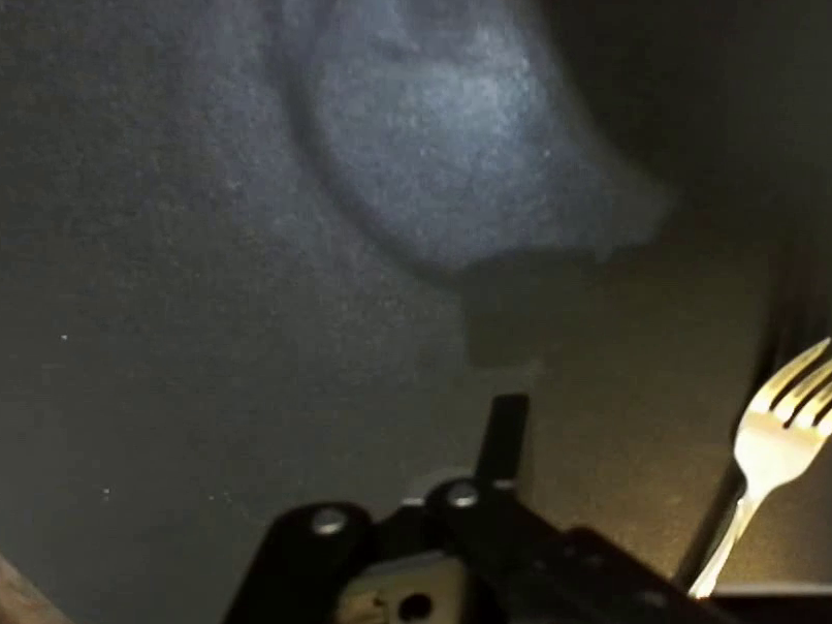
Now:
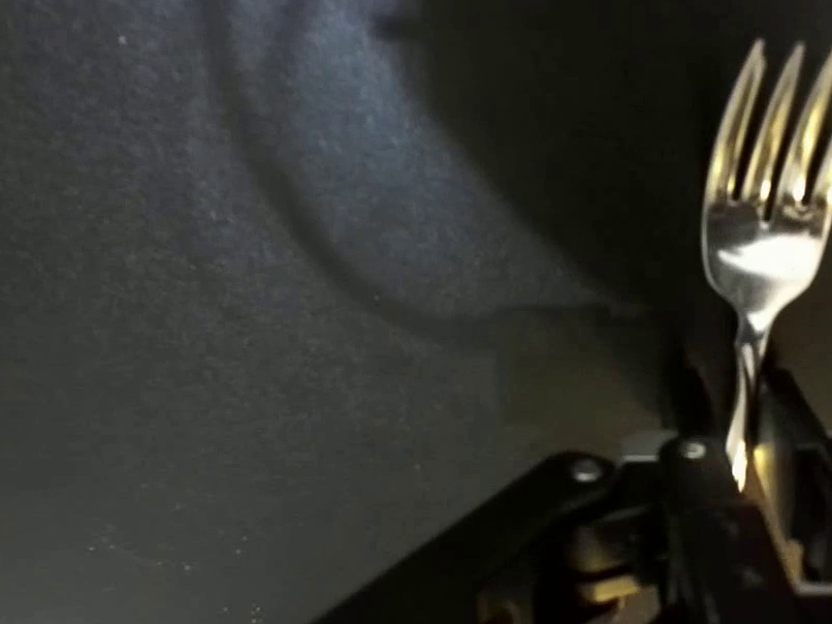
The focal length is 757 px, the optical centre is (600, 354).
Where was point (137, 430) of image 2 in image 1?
[290, 421]
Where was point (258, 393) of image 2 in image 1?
[401, 419]
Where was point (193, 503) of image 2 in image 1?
[308, 487]
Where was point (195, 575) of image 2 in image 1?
hidden
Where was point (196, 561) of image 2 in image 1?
hidden
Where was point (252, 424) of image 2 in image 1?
[386, 440]
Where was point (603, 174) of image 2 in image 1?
[720, 342]
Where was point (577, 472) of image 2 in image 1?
on the gripper
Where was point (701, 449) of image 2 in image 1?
on the gripper
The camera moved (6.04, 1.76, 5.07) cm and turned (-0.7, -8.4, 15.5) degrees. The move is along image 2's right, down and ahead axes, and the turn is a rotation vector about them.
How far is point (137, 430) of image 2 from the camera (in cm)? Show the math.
Same point in image 1: (290, 421)
Lens distortion: small
With the camera's turn undone = (290, 421) rotated by (0.7, 8.4, -15.5) degrees = (438, 471)
Disparity in x = 438 - 137 = 301 px
Pixels from centre = 438 - 600 = -162 px
Depth = (focal length * move right - pixels from centre * move ahead) / disparity = (757 * 6.04 - (-162) * 5.07) / 301 = (4572.28 - (-821.34)) / 301 = 5393.62 / 301 = 17.9 cm
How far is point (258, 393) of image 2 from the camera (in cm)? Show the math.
Same point in image 1: (401, 419)
Lens distortion: small
With the camera's turn undone = (401, 419) rotated by (0.7, 8.4, -15.5) degrees = (537, 443)
Disparity in x = 537 - 258 = 279 px
Pixels from centre = 537 - 600 = -63 px
Depth = (focal length * move right - pixels from centre * move ahead) / disparity = (757 * 6.04 - (-63) * 5.07) / 279 = (4572.28 - (-319.41)) / 279 = 4891.69 / 279 = 17.5 cm
